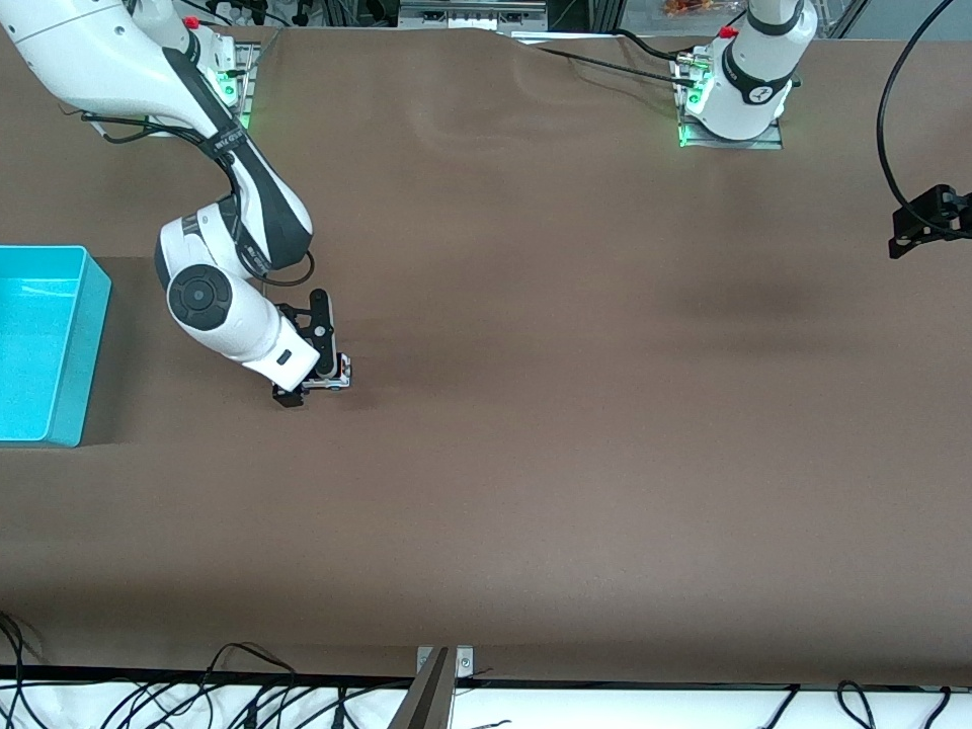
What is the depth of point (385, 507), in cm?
103.0
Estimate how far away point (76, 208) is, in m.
1.203
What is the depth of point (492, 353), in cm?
111.2
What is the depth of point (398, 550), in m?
1.007
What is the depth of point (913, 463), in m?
1.055
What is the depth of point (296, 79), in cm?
129.4
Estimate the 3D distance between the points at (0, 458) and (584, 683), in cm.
97.2
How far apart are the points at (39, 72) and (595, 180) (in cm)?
87.8
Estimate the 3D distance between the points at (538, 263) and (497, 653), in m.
0.637
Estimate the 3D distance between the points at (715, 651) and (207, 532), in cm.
78.1
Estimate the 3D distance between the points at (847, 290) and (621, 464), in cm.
51.6
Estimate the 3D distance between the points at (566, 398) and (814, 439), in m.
0.402
